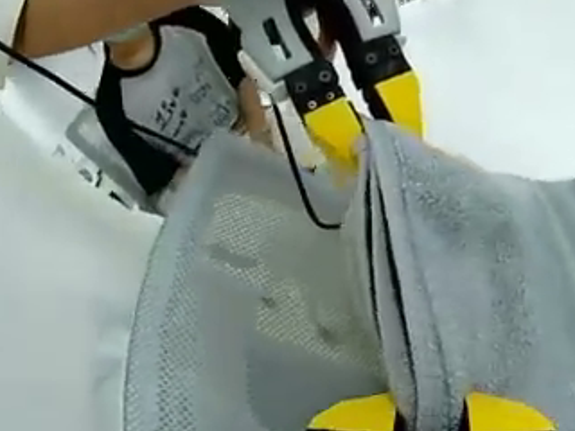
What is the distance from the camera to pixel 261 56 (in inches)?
6.92

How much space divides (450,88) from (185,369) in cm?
41.0

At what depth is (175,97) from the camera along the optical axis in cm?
95.1

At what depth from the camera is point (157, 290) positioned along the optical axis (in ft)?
0.80

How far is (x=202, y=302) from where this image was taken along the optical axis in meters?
0.26

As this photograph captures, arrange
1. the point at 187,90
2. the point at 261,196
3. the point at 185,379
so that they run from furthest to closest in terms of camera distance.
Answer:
the point at 187,90, the point at 261,196, the point at 185,379

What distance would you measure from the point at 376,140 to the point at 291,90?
0.05m

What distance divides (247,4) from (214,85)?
2.849ft

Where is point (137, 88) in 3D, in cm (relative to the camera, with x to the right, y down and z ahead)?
(-41.2, -31.4, 90.3)

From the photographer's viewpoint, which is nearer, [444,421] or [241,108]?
[444,421]

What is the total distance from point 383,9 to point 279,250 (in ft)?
0.64

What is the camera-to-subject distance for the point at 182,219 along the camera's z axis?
11.29 inches

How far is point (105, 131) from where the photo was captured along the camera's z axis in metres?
0.93

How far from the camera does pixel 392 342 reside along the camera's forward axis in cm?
10.0

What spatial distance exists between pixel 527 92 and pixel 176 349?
40.7cm

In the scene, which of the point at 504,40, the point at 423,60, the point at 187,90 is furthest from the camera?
the point at 187,90

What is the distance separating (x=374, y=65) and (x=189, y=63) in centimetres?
89.0

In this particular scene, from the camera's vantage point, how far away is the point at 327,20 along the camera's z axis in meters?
0.20

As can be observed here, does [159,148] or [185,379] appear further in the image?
[159,148]

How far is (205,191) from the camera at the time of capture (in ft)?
1.01

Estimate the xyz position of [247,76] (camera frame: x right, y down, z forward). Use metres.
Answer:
(-0.136, -0.390, 1.047)

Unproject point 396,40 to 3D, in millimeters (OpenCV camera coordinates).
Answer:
(49, -88, 171)

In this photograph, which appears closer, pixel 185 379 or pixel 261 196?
pixel 185 379
